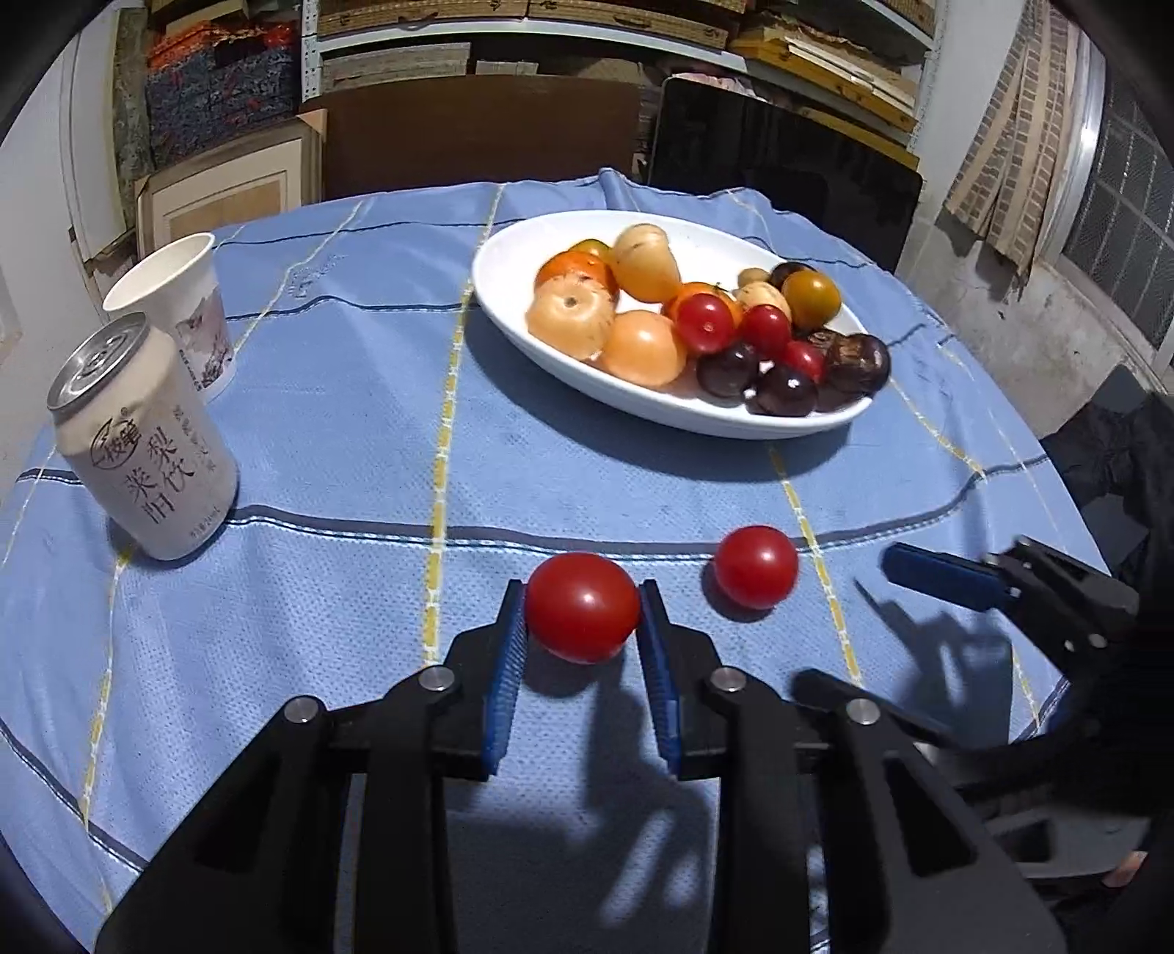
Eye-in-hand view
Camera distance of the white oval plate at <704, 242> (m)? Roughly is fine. 0.33 meters or so.
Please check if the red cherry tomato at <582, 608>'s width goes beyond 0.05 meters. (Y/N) N
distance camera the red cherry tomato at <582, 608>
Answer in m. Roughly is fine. 0.11 meters, roughly.
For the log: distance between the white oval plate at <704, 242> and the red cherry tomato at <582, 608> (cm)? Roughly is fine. It comes to 34 centimeters.
